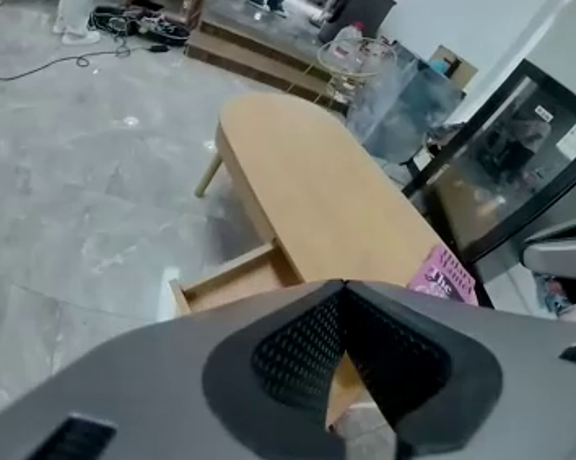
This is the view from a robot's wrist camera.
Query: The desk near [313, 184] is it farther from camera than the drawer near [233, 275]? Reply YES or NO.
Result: YES
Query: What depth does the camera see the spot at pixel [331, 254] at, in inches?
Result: 20.8
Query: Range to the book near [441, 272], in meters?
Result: 0.581
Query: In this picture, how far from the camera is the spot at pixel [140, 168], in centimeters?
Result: 97.8
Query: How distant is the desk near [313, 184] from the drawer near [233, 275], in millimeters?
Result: 290
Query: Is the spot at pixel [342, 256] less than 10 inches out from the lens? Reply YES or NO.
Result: NO
